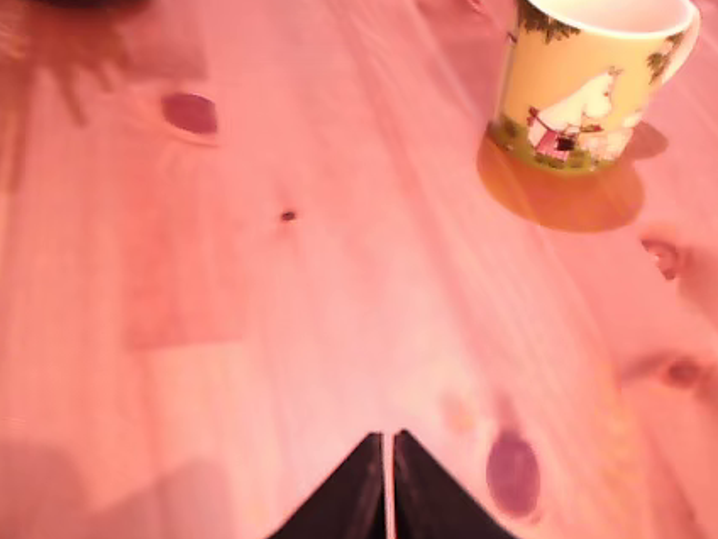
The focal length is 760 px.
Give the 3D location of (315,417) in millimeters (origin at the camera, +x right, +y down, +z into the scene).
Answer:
(-15, 53, 269)

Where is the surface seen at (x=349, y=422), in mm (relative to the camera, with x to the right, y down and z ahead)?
(-3, 54, 268)

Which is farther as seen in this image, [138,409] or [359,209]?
[359,209]

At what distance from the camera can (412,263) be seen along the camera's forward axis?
1.081 ft

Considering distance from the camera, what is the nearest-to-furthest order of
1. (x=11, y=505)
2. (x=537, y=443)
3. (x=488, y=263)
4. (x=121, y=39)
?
(x=11, y=505)
(x=537, y=443)
(x=488, y=263)
(x=121, y=39)

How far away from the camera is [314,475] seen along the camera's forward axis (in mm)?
252

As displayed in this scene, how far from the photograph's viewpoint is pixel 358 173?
14.60 inches

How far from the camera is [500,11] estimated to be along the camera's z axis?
0.508 m

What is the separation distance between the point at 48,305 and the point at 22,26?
21.6 centimetres

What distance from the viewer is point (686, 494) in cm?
26.2

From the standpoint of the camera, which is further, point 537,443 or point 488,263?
point 488,263

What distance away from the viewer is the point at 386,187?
1.200ft

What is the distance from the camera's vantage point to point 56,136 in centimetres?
36.5

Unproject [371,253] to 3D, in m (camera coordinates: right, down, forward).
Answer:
(0.006, -0.007, 0.332)

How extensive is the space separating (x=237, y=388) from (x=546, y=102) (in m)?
0.199

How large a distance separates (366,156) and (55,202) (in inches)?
5.76

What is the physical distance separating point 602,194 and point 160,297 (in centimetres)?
21.8

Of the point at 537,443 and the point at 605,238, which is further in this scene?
the point at 605,238

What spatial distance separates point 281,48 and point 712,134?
9.69 inches

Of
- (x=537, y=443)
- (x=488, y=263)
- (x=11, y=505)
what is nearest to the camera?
(x=11, y=505)

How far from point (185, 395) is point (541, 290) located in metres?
0.154

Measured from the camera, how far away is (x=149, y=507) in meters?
0.239

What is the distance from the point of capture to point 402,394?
0.918ft
